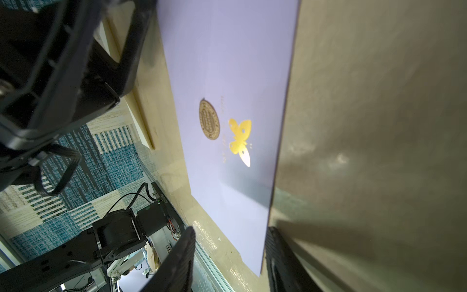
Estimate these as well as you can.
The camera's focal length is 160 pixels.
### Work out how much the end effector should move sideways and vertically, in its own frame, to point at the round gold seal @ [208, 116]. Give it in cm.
left 1.6, up 5.5

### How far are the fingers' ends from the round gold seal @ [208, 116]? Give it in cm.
7.2

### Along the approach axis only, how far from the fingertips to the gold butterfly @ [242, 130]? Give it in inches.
0.8

